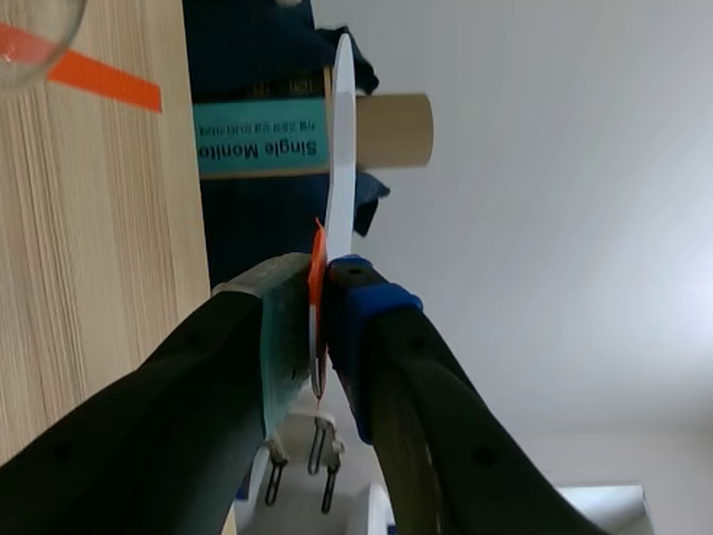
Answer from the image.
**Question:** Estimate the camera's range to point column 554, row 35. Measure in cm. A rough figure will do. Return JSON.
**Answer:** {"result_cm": 94}

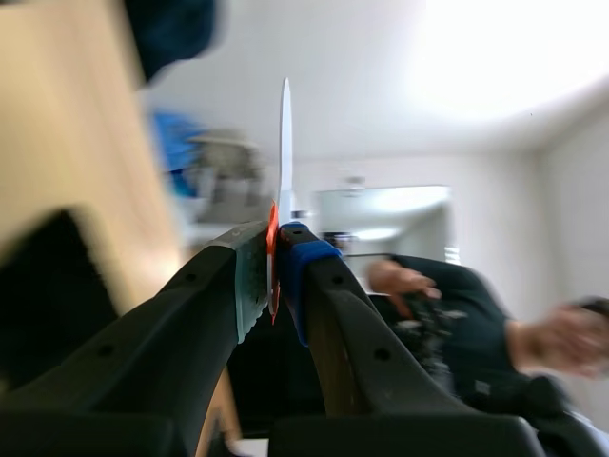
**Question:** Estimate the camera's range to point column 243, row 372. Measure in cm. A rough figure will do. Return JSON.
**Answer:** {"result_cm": 91}

